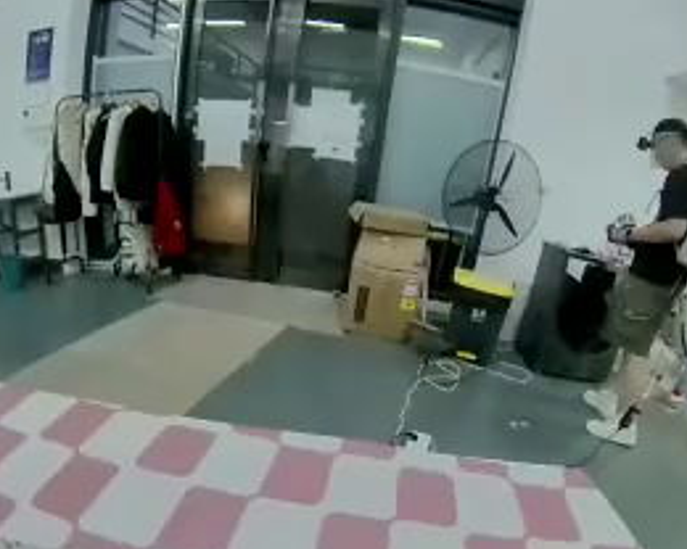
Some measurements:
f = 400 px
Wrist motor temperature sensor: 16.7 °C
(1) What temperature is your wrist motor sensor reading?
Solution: My wrist motor temperature sensor reads 16.7 °C.
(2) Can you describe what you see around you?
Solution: I see an indoor room with dark-framed glass doors, a rack of clothes on the left and a checkered surface in front of me. Near the doors are cardboard boxes, a dark bin with a yellow rim and a large black fan. A person in a dark top and shorts stands on the right.
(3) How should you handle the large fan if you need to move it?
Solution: Make sure it is switched off and unplugged, then move it by its stand and keep clear of the blades.
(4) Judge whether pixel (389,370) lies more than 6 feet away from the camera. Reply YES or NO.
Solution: YES
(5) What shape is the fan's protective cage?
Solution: The fan's cage is round.
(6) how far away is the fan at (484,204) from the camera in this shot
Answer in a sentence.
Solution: I'd say 9 feet.
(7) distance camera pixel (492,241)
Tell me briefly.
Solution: Around 9 feet.
